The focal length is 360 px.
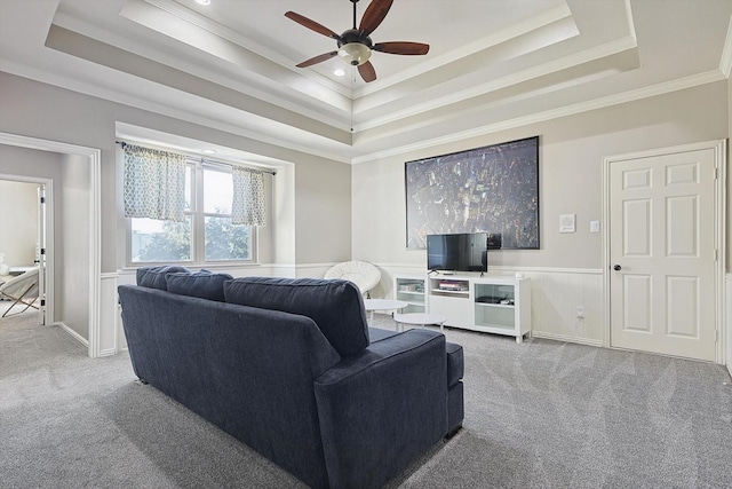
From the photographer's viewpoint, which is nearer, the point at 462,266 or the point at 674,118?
the point at 674,118

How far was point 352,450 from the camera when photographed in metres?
1.38

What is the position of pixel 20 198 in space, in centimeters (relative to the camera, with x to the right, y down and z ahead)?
(-705, -93, 730)

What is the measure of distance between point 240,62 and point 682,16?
11.8 ft

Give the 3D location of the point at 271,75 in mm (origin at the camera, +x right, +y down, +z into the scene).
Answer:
(-1012, -1815, 3838)

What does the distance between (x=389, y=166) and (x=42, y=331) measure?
5.20 metres

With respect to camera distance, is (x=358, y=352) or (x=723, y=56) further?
(x=723, y=56)

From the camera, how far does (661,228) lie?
3.46 metres

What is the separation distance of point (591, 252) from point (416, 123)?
8.41ft

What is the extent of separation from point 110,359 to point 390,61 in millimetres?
4226

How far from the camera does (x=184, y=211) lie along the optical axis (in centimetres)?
471

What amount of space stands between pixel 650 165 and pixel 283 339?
3.93m

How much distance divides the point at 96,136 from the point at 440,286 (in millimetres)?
4119

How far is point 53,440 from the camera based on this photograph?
2027 millimetres

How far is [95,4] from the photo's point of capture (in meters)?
2.67

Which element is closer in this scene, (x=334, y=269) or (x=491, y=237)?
(x=491, y=237)

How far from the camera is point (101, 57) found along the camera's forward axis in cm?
302

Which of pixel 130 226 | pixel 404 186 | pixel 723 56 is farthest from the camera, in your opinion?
pixel 404 186

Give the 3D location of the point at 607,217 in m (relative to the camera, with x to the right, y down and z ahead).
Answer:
(2.53, -0.29, 3.74)

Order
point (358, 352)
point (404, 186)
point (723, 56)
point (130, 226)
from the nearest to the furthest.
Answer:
point (358, 352), point (723, 56), point (130, 226), point (404, 186)

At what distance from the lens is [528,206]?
167 inches

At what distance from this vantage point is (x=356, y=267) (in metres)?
5.81

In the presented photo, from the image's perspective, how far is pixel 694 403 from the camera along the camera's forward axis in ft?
7.89
